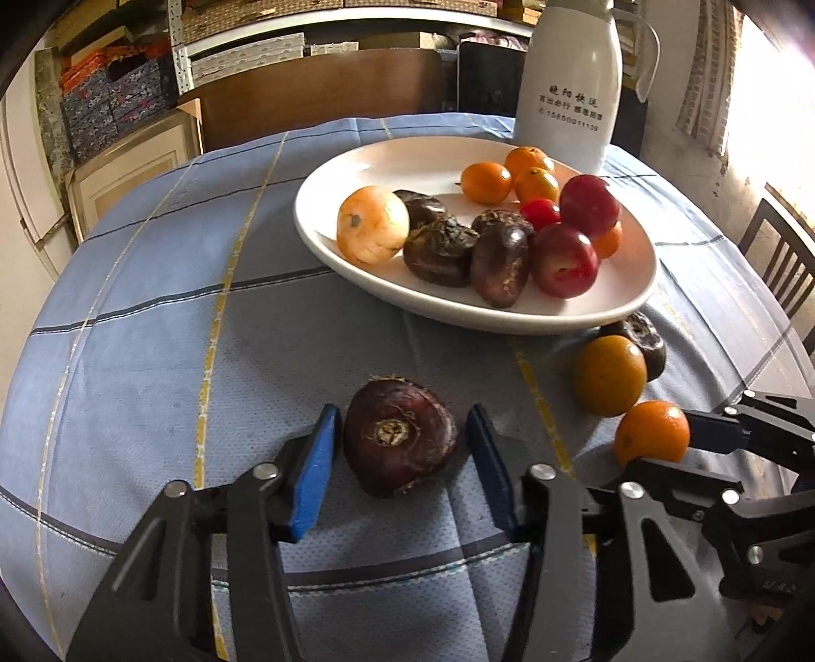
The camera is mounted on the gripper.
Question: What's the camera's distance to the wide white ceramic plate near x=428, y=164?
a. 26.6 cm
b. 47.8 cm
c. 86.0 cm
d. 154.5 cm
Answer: a

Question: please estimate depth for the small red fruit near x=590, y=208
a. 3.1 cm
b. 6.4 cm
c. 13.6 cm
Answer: c

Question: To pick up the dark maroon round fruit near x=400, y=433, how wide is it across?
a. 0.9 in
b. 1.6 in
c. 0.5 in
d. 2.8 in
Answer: b

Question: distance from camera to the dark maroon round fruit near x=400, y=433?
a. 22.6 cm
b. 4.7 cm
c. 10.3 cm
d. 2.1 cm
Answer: c

